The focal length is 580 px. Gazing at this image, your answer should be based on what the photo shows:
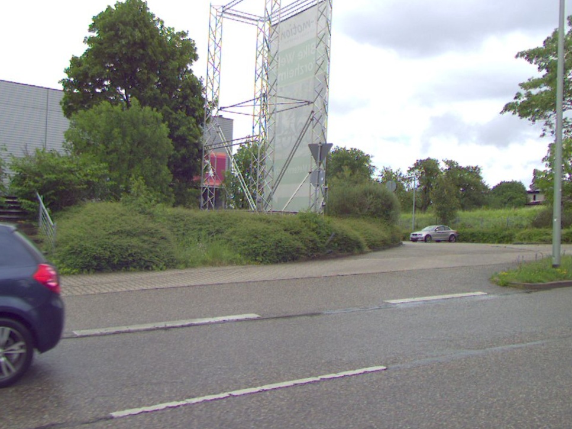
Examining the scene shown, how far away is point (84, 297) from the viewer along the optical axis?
5.32 m

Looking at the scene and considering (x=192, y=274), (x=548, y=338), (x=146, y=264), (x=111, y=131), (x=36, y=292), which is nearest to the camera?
(x=36, y=292)

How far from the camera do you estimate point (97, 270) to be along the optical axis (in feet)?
17.6

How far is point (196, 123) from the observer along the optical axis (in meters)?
27.9

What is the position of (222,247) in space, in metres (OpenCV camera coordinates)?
(-1.76, 0.86, 15.73)

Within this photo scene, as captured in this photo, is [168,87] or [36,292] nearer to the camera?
[36,292]

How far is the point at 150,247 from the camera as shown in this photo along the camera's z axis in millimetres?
13886

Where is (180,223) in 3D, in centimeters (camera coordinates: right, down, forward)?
(-323, 28, 1739)

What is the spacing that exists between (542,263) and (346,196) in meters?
11.9

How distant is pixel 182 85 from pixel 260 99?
754 centimetres

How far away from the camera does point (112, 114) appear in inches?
817

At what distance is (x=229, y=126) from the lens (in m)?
64.6

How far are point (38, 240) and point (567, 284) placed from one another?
11911 mm

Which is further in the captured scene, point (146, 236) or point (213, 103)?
point (213, 103)

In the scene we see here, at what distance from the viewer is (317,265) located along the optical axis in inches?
598

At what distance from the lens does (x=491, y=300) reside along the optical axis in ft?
35.9

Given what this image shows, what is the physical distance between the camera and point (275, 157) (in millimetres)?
25496

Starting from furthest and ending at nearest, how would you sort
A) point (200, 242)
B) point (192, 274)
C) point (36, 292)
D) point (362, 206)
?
point (362, 206) → point (200, 242) → point (192, 274) → point (36, 292)

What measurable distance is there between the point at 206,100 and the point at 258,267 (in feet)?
40.0

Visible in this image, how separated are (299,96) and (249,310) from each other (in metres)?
14.9

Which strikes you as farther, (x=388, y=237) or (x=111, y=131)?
(x=388, y=237)

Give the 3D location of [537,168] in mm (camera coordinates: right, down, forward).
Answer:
(16602, -3003, 42154)

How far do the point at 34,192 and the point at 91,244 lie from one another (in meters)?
12.6
